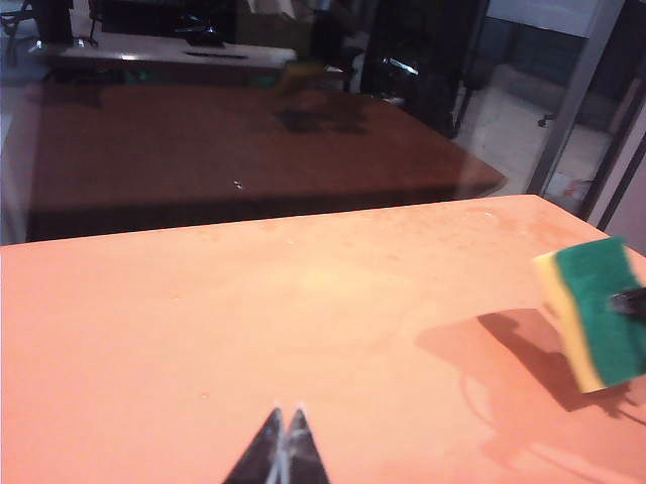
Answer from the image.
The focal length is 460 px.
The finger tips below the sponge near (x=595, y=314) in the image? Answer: yes
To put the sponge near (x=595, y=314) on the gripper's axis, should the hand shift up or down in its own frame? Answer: down
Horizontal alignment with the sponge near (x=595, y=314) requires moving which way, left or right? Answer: right
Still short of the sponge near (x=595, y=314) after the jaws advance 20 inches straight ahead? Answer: no
